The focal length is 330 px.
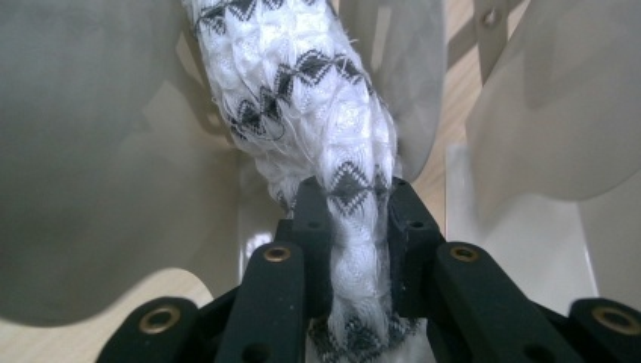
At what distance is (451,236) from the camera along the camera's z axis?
0.203 meters

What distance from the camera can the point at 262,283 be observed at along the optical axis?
6.2 cm

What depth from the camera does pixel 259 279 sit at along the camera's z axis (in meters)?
0.063

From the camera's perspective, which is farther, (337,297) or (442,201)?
(442,201)

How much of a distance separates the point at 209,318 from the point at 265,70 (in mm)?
67

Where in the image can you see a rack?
(91, 152)

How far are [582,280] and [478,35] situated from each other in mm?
153

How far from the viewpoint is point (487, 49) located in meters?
0.169

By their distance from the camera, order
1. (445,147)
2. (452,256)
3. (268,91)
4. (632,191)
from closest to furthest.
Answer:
1. (452,256)
2. (268,91)
3. (632,191)
4. (445,147)

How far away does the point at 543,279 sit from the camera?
0.623 feet

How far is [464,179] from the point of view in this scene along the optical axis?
0.224 m

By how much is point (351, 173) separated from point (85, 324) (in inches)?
7.10

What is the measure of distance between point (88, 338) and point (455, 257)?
194 mm

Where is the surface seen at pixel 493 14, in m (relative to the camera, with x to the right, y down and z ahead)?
(0.081, -0.078, 0.152)

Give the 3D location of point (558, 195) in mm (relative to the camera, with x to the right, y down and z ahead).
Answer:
(88, 5, 120)

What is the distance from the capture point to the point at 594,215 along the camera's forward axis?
0.656 feet

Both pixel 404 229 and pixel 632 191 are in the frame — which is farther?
pixel 632 191

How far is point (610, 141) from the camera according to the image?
0.324 ft
